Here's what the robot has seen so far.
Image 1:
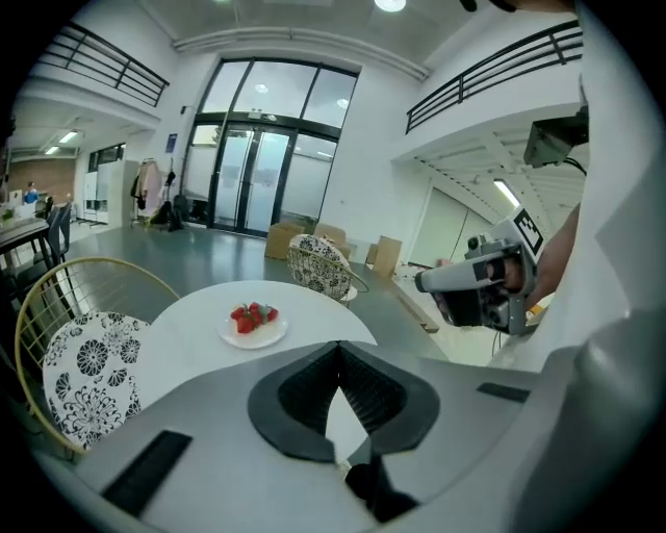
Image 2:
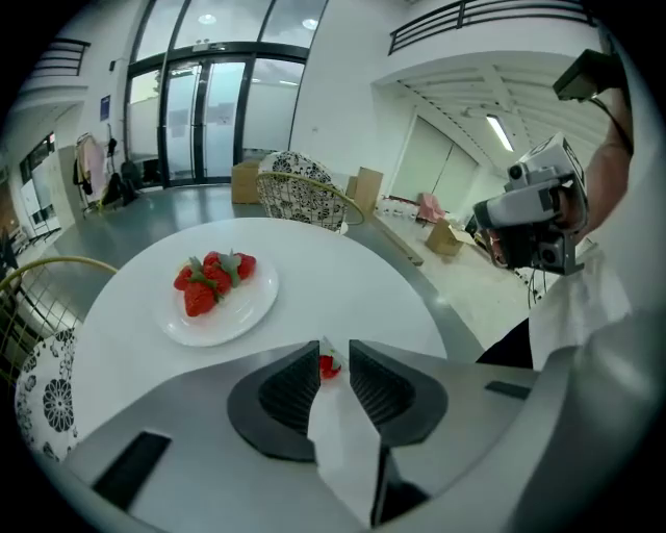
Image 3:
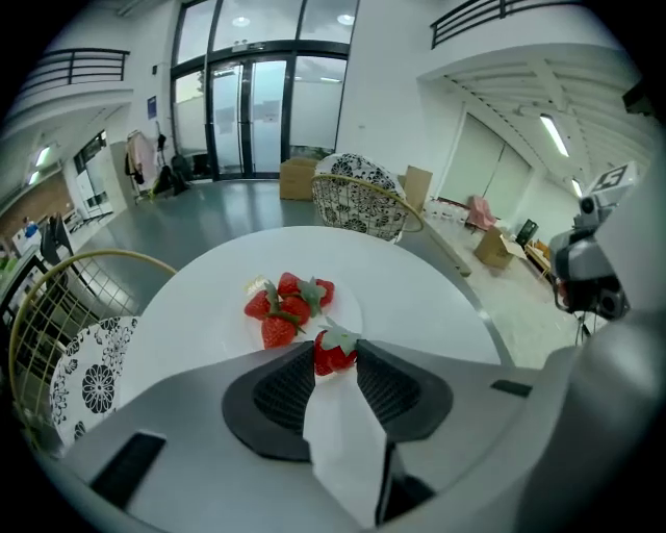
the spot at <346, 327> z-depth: 0.17 meters
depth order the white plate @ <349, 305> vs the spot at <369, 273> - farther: the spot at <369, 273>
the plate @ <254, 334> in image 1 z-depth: 0.27 meters
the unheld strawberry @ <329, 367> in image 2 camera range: 0.12 meters
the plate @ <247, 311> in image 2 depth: 0.15 meters
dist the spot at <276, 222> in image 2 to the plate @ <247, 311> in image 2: 0.23 meters
